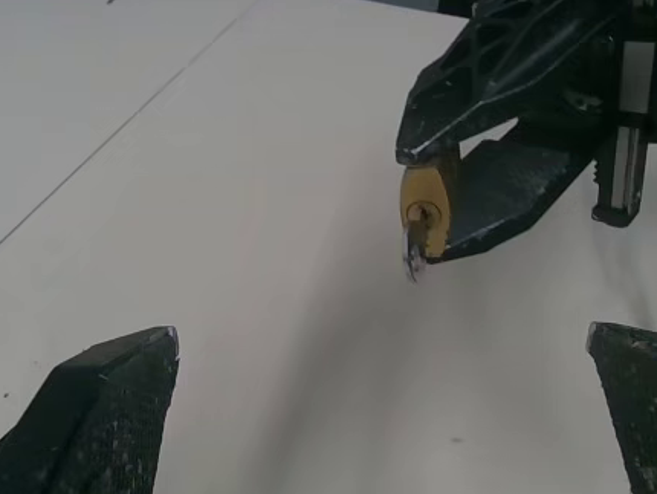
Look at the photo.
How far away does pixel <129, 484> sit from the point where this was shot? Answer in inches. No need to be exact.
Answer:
3
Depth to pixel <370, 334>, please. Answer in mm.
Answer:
277
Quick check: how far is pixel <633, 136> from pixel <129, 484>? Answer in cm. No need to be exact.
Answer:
14
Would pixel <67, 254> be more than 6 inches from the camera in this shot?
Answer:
yep
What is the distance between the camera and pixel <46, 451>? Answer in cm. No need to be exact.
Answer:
6
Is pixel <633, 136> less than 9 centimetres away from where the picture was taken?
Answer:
nope
